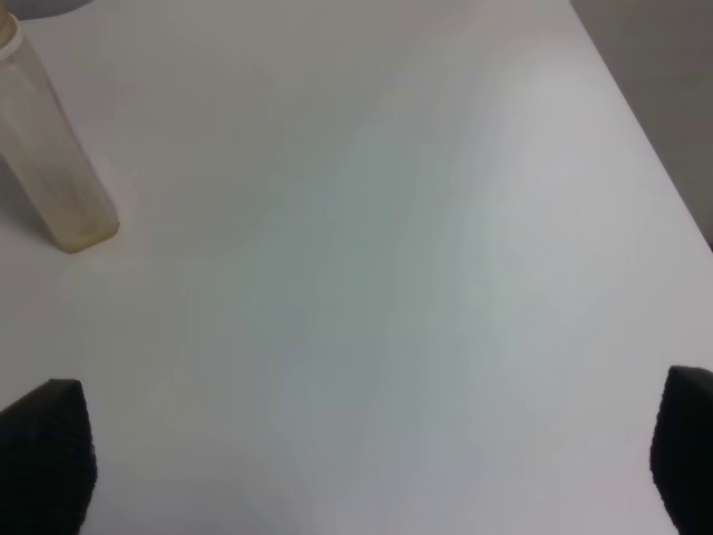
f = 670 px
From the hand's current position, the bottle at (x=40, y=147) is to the left.
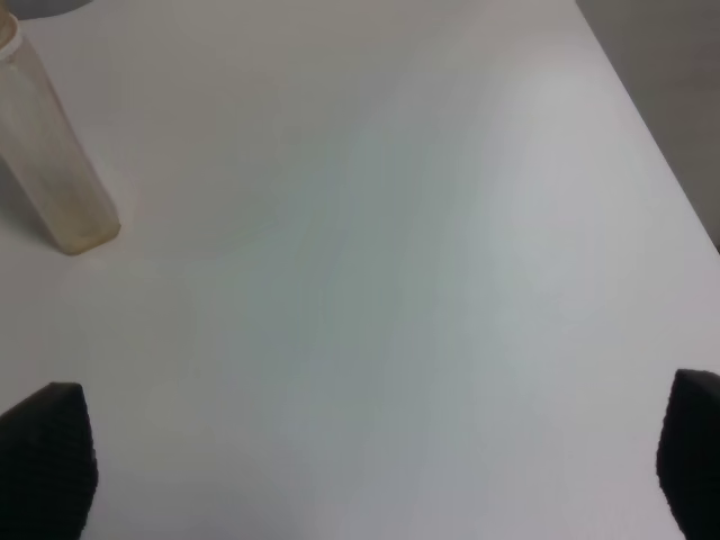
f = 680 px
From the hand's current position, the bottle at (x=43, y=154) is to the left.
